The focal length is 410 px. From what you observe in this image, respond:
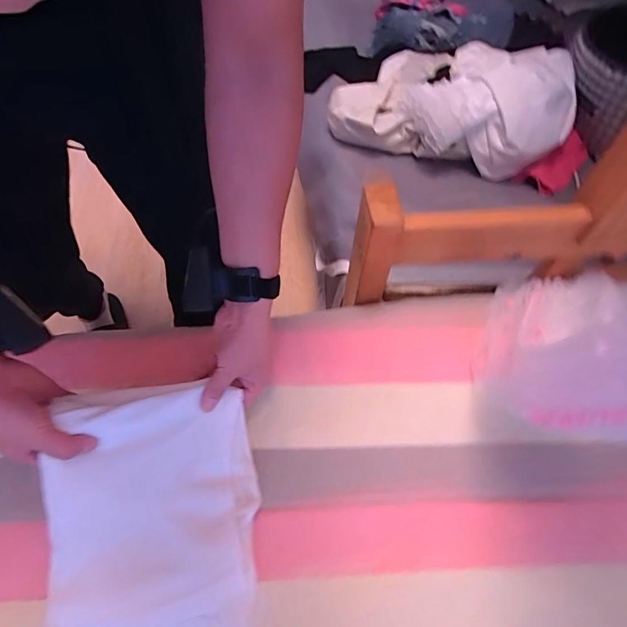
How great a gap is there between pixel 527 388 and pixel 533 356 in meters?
0.048

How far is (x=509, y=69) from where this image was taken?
30.47 inches

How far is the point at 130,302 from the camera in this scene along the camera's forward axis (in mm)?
1142

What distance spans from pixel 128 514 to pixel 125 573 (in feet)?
0.174

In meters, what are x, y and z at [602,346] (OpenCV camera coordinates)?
(0.356, 0.041, 0.502)

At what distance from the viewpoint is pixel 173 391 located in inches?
17.74

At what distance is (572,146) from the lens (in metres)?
0.861

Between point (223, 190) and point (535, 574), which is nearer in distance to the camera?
point (223, 190)

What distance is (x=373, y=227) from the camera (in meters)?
0.492

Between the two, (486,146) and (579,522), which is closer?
(579,522)

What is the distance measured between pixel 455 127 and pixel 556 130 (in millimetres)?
192

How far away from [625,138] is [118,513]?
2.302 ft

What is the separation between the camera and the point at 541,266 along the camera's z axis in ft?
2.066

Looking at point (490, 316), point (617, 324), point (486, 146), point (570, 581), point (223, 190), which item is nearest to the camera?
point (223, 190)

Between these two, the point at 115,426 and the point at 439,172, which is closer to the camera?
the point at 115,426

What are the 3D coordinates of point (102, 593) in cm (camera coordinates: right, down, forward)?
(-20.2, 26.8, 39.0)

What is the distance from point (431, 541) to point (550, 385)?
0.789ft

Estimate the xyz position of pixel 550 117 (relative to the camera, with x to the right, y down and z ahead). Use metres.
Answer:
(0.443, -0.366, 0.763)

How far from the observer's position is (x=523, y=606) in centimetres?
45.9

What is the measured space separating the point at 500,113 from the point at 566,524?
678mm

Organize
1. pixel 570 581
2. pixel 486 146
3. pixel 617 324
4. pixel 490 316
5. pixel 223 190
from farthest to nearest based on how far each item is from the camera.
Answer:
pixel 486 146, pixel 490 316, pixel 617 324, pixel 570 581, pixel 223 190

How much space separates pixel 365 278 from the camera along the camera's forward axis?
0.571 meters

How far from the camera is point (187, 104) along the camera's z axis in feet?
1.476
